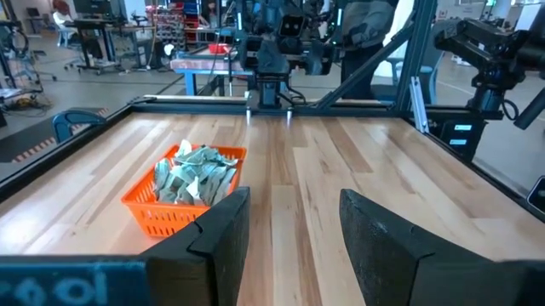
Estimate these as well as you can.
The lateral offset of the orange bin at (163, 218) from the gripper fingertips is 130mm left.
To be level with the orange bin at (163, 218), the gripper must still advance 159mm.
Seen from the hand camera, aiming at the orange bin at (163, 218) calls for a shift down.
